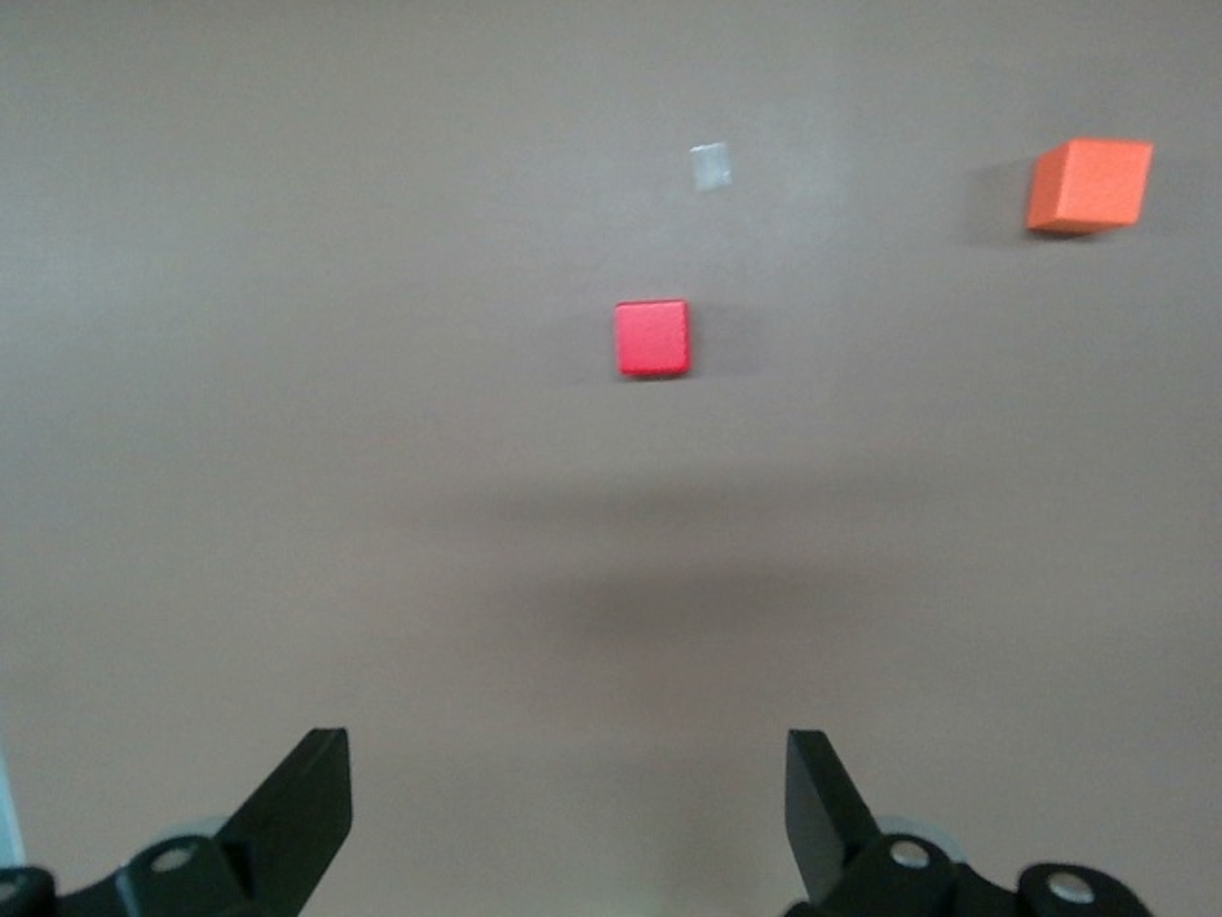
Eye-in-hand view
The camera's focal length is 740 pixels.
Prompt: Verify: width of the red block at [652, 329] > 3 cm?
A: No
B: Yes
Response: B: Yes

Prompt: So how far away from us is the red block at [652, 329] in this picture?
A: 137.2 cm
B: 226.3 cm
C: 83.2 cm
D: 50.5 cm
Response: D: 50.5 cm

